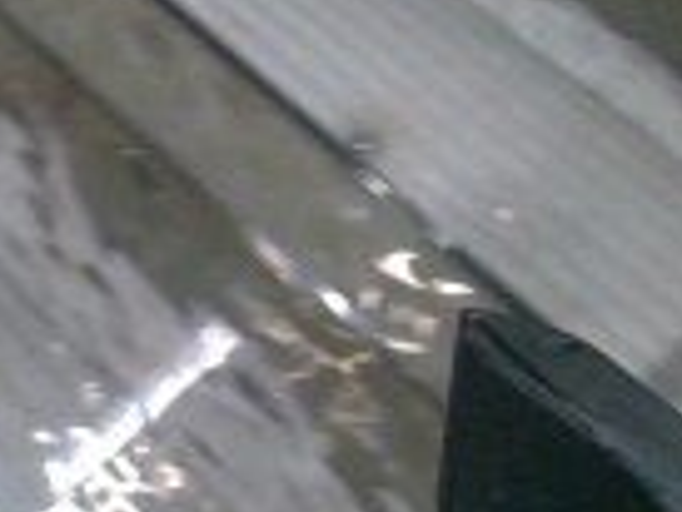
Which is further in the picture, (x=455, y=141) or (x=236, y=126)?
(x=455, y=141)

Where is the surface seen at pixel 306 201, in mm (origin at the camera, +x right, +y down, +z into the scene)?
(-7, -10, 203)

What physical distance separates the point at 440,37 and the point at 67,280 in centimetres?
15.7

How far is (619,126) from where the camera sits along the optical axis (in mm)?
334

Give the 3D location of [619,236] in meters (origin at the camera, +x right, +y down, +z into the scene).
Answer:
(0.070, -0.005, 0.307)

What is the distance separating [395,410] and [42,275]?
0.097 metres

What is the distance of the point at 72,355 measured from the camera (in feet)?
0.777

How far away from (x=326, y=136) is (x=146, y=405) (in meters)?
0.074

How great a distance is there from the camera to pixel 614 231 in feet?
1.012

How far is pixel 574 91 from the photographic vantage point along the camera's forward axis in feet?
1.108

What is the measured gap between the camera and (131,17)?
0.698 feet

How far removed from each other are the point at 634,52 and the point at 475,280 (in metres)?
0.175

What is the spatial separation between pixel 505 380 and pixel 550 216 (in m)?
0.216

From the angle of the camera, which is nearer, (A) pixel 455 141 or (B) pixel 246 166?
(B) pixel 246 166

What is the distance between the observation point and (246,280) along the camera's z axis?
0.602ft

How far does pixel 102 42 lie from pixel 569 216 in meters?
0.141

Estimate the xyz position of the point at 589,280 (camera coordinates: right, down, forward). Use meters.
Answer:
(0.061, 0.007, 0.296)

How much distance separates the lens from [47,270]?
0.231m

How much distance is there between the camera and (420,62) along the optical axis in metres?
0.330

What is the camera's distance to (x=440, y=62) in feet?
1.090
